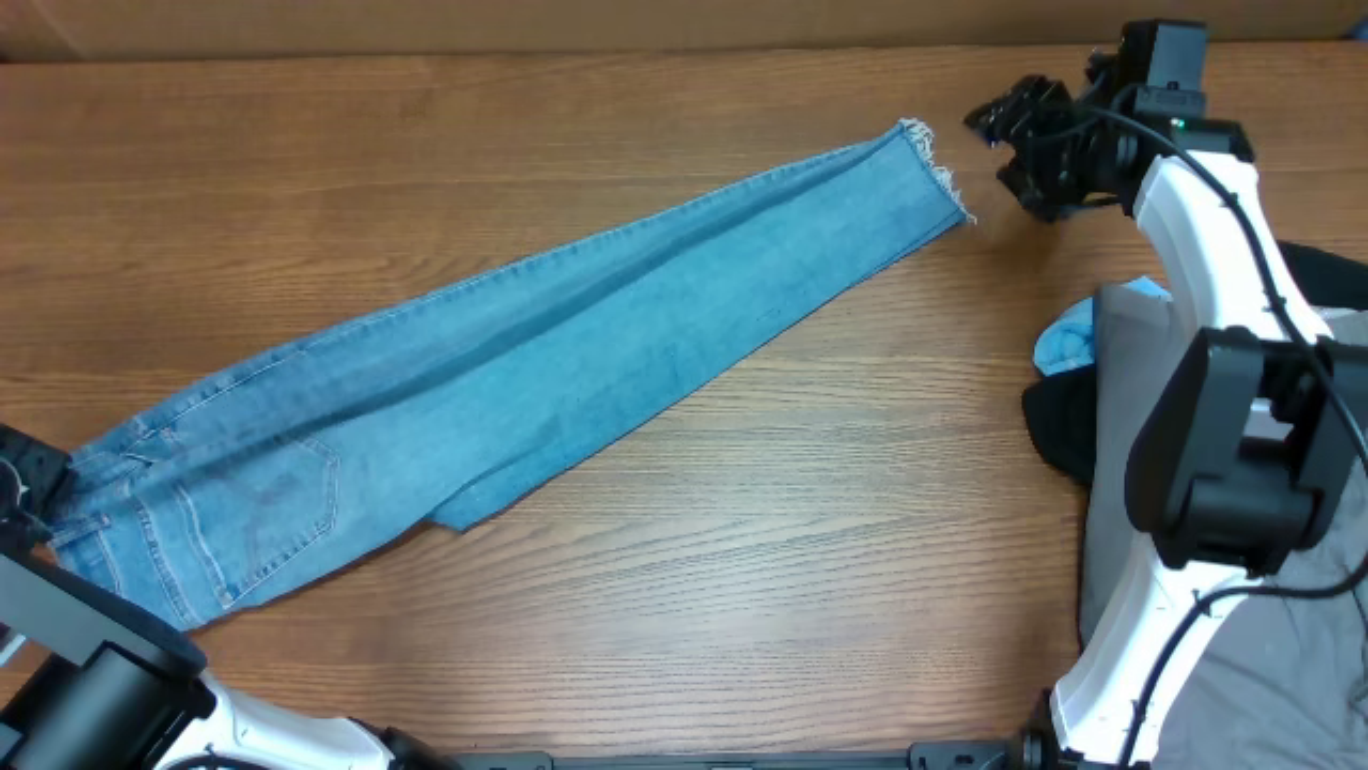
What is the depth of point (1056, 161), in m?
0.800
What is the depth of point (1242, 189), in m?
0.624
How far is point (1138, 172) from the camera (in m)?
0.664
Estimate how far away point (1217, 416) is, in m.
0.517
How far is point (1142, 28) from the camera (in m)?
0.722
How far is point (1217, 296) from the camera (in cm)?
55.2
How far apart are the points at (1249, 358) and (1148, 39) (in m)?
0.323
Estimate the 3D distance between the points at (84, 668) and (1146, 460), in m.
0.568
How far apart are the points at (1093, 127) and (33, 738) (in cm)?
79.6
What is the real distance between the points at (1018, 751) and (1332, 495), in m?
0.303
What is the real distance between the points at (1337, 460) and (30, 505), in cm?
87.0
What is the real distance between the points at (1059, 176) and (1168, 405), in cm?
32.2
